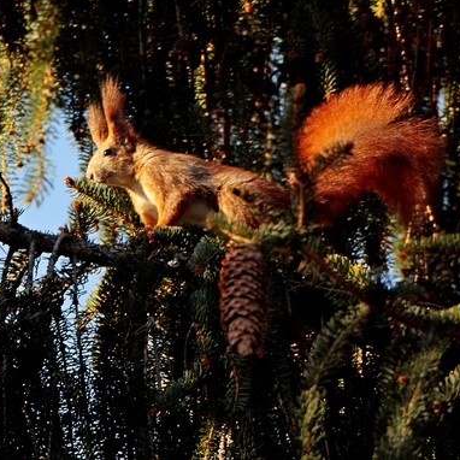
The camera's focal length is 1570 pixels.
Depth estimate for the hanging pine cone seen at (x=243, y=299), please. Report lengths in meters. A rough figure will do. Leave out the unit. Answer: 1.5
Looking from the camera, how much further away is the point at (x=77, y=0) than the point at (x=235, y=287)? Report lengths in meters. A rough figure will do. Leave out the unit. Answer: 0.7
how far away is the point at (x=354, y=202) from the camera in this shot
Report lengths in meters. A rough figure will do. Leave out the unit. Answer: 2.2
What's the camera depth reading for the point at (x=305, y=181)? Report lengths in meters. A rough figure will do. Leave out the unit. Answer: 1.4
Please give distance of the point at (x=77, y=0) from the hanging pine cone seen at (x=243, y=299). Report lengths in meters. A rough figure will do. Leave out the unit. Answer: 0.8
